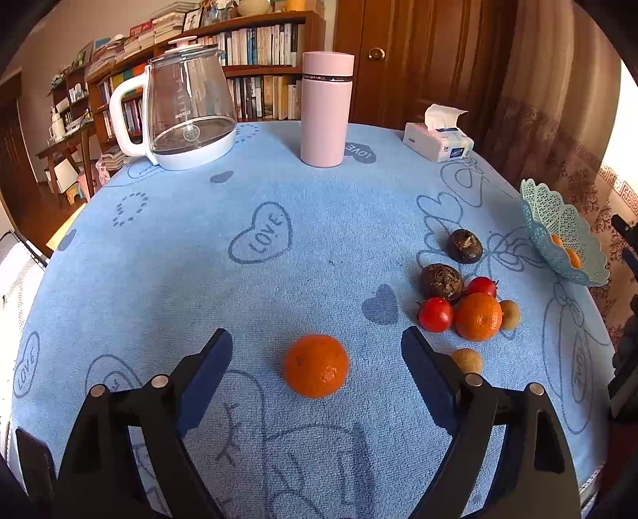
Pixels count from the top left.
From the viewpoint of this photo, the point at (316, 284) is 20 centimetres away.
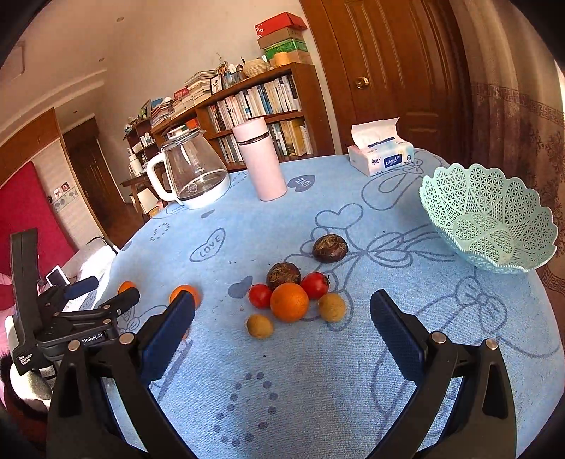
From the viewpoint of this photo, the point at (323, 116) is 109 centimetres away.
